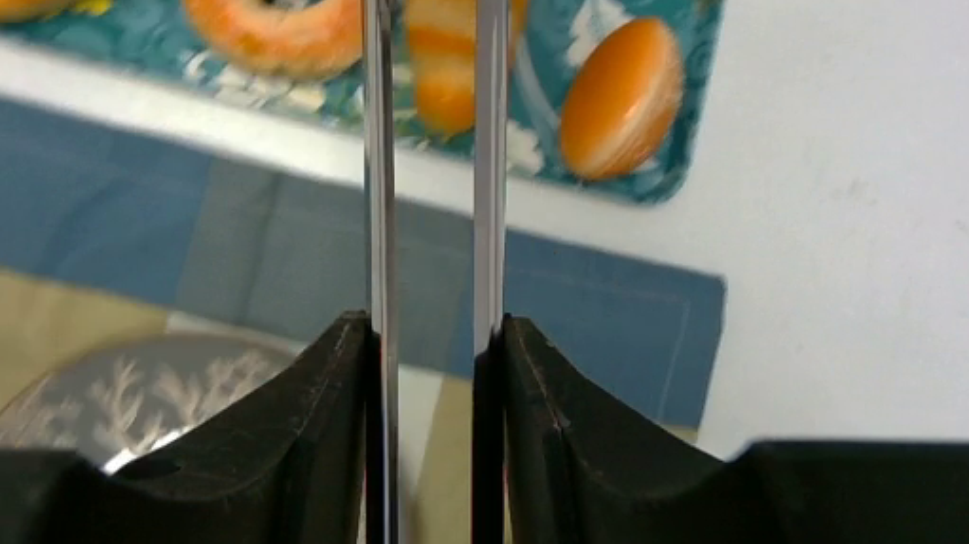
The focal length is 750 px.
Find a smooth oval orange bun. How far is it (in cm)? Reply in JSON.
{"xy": [622, 99], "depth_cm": 34.5}
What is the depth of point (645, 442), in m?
0.08
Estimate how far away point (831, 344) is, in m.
0.40
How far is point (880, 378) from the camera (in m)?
0.40
